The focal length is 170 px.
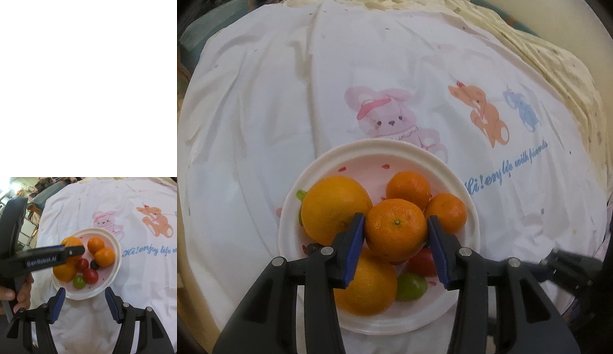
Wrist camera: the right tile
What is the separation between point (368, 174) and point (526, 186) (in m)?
0.252

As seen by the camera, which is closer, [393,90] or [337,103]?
[337,103]

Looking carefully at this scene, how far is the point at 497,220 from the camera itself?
0.180 meters

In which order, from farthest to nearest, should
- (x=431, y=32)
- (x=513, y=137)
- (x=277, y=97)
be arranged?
(x=431, y=32)
(x=513, y=137)
(x=277, y=97)

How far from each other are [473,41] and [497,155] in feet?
1.517

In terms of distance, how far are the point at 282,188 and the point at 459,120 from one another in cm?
24.1

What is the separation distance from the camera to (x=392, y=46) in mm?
273

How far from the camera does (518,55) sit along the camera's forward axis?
1.475ft

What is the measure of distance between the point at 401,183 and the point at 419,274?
8.9 cm

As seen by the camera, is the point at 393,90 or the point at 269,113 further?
the point at 393,90

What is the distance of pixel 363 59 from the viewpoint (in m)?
0.246

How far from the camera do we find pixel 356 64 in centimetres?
23.7

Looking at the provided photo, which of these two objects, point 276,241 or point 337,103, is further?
point 337,103

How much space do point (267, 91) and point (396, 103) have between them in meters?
0.198

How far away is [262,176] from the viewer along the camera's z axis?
145mm

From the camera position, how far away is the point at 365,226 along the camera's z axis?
10.9 centimetres

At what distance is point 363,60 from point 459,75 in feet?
0.600

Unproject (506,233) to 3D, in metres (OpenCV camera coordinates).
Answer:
(0.141, 0.071, 0.176)

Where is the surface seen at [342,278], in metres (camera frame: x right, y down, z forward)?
(-0.024, 0.046, 0.065)

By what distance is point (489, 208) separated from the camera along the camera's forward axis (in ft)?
0.610

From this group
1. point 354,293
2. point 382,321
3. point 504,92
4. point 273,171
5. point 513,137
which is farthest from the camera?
point 504,92

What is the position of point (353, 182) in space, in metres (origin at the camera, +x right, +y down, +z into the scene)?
(-0.034, 0.004, 0.140)

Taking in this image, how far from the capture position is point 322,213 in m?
0.116
